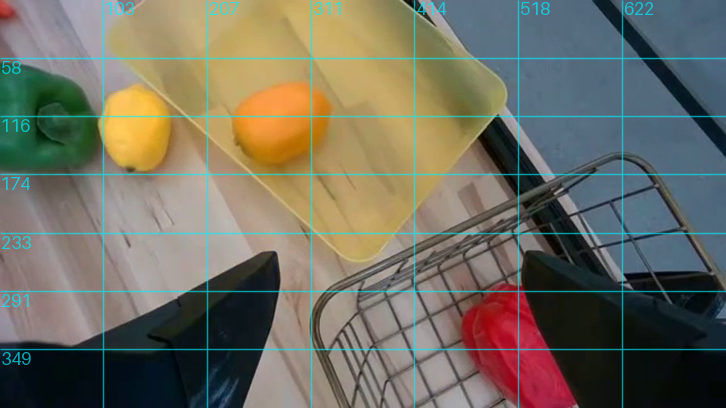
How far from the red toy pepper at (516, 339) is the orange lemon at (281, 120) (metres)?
0.225m.
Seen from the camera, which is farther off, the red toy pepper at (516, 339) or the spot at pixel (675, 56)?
The spot at pixel (675, 56).
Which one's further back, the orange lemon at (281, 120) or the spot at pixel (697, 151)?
The spot at pixel (697, 151).
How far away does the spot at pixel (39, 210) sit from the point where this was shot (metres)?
0.292m.
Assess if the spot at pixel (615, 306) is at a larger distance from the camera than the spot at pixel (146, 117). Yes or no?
No.
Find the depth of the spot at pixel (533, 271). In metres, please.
0.100m.
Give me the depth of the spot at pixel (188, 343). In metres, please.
0.062m.
